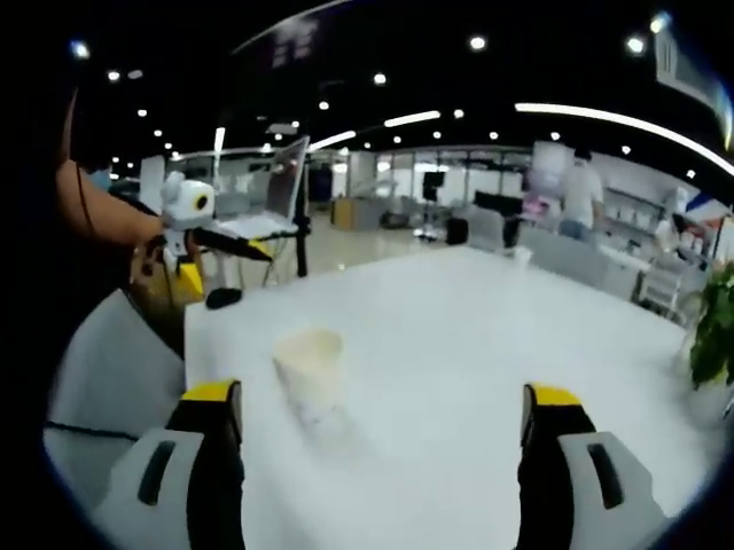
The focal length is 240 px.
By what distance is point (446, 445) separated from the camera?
0.22 m

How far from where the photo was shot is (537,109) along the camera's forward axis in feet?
7.27

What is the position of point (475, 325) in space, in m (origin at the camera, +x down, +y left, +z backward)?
(0.098, -0.201, -0.472)

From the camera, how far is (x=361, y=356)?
1.220ft

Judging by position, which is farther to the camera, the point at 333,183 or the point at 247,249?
the point at 333,183

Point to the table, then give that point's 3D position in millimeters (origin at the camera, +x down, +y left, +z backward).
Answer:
[459, 331], at (104, -158, -452)

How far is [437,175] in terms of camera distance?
442.0cm

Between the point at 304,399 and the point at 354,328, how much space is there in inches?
9.79

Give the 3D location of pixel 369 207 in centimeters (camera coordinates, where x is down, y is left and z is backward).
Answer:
(-168.8, 21.2, -558.9)

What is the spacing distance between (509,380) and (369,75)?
3.96 m

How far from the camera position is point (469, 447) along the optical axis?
21.3 cm

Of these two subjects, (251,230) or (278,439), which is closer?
(278,439)

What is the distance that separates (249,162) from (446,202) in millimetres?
5475

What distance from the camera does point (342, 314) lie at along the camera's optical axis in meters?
0.50

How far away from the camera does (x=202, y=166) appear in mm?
4789

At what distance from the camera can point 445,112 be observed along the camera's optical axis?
3559 millimetres

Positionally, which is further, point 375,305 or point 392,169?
point 392,169

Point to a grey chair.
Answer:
[108,378]

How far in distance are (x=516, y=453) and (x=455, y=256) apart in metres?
0.89
